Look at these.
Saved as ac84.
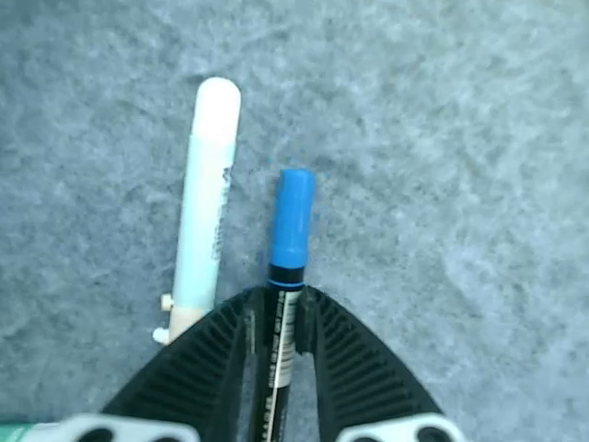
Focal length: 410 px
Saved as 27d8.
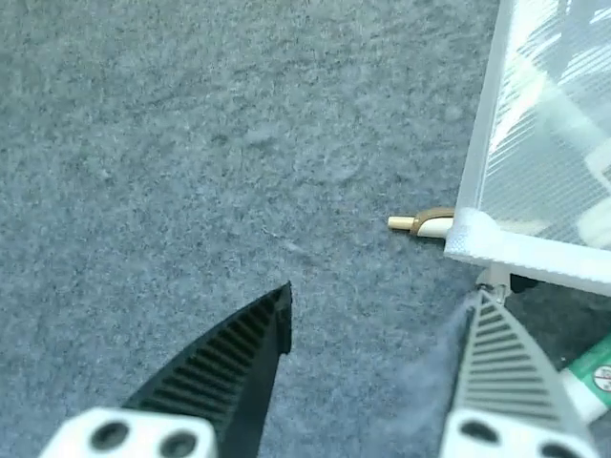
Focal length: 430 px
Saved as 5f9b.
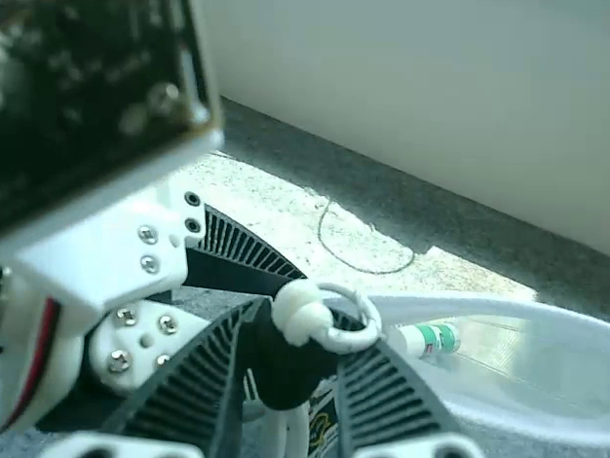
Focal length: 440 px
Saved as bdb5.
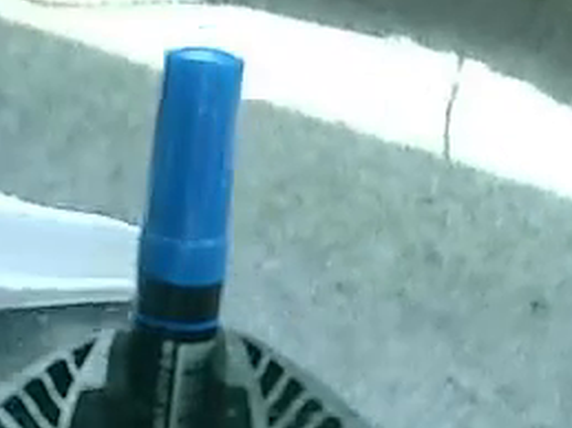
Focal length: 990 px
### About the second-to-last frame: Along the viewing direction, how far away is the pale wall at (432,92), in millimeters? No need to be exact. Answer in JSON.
{"result_mm": 455}

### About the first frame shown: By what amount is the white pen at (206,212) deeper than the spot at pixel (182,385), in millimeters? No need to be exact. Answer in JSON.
{"result_mm": 24}

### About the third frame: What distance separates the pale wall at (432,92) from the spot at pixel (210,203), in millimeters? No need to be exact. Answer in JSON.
{"result_mm": 254}

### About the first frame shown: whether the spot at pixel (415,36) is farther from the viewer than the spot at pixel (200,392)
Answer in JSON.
{"result": true}

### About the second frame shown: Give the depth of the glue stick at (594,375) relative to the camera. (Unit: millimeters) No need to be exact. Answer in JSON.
{"result_mm": 167}

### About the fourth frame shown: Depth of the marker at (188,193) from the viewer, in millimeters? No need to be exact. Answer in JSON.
{"result_mm": 121}

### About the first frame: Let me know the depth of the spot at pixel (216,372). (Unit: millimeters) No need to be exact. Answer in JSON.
{"result_mm": 90}

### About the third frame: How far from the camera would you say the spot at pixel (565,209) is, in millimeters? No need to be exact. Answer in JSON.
{"result_mm": 454}

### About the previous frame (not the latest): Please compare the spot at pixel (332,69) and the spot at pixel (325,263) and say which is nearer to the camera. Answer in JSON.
{"result": "spot at pixel (325,263)"}

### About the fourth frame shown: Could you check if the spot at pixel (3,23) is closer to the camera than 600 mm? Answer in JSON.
{"result": true}

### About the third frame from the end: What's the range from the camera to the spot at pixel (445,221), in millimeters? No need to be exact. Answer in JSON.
{"result_mm": 189}

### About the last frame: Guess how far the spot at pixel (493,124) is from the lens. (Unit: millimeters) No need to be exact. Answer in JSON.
{"result_mm": 386}

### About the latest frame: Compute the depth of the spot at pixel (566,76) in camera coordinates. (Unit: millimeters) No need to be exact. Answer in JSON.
{"result_mm": 396}

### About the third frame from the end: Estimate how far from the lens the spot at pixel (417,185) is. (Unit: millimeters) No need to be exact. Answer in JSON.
{"result_mm": 195}

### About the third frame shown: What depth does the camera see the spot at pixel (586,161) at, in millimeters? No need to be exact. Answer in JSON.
{"result_mm": 423}

